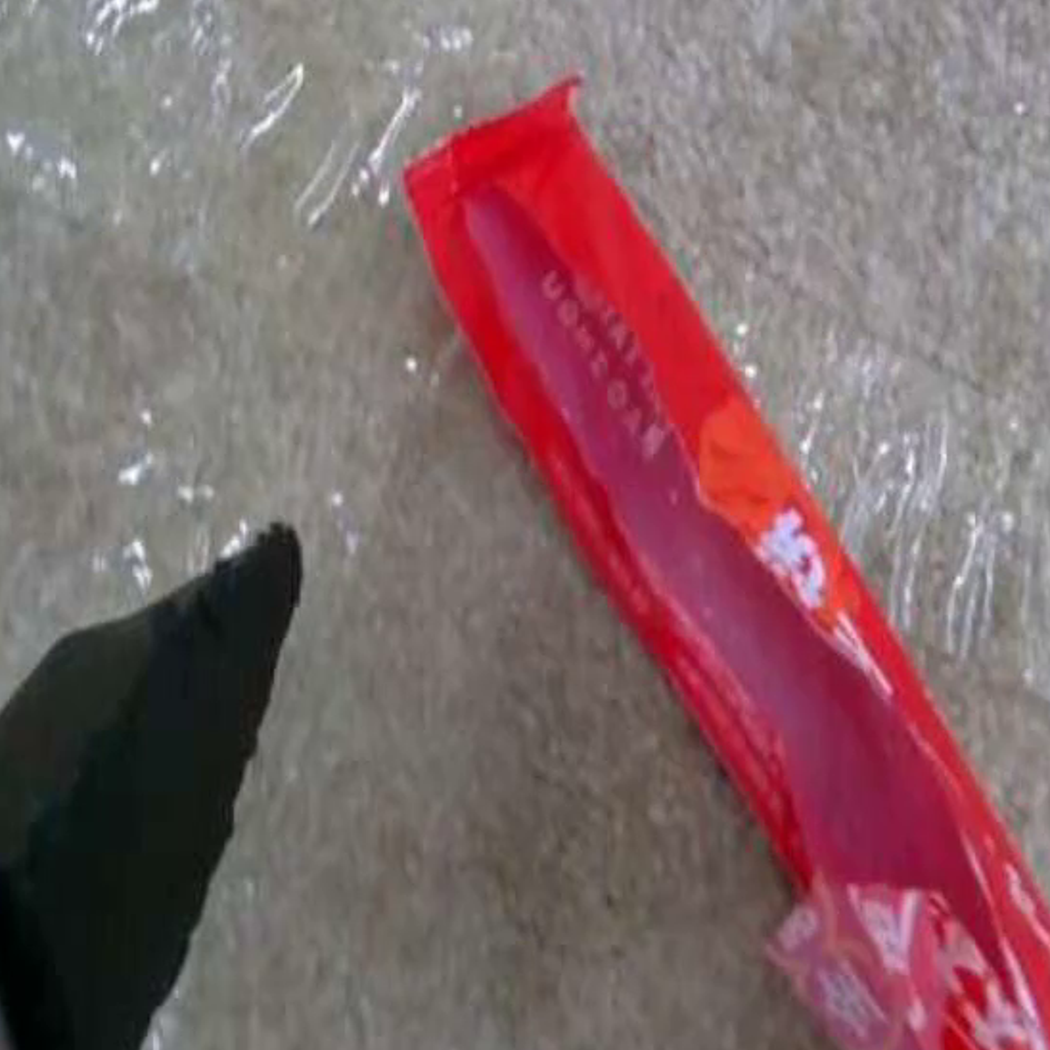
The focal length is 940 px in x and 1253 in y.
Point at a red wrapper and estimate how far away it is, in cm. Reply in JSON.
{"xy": [761, 640], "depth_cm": 15.8}
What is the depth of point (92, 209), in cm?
16.8
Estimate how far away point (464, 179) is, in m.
0.158
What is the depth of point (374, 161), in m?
0.178
